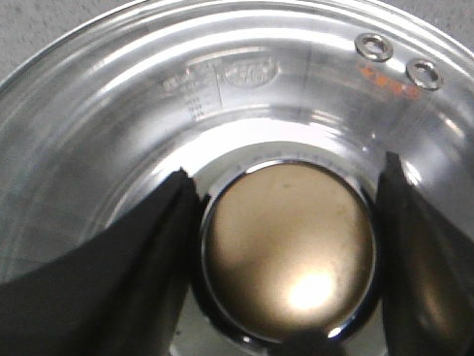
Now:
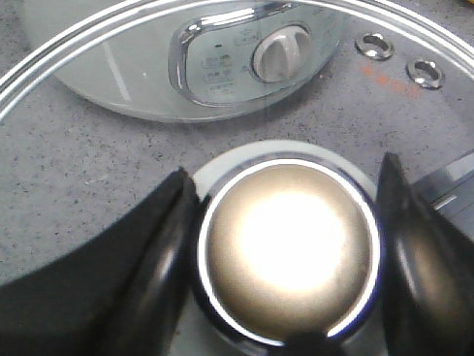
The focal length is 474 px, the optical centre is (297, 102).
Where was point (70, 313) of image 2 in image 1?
on the gripper
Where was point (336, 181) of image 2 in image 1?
moved
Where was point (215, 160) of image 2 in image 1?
moved
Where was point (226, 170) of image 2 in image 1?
moved
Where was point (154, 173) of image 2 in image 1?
out of view
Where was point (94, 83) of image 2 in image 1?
out of view
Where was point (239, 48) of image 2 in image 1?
out of view
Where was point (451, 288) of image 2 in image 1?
on the gripper
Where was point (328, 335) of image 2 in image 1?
moved
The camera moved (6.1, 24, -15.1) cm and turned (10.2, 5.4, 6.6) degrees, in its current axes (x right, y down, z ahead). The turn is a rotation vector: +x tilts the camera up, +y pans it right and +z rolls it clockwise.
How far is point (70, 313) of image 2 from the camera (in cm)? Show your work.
Same point in image 1: it moves with the camera, so can't triangulate
Depth: about 6.3 cm
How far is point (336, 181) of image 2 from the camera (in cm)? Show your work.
Same point in image 1: it moved, so can't triangulate
Depth: about 11.1 cm
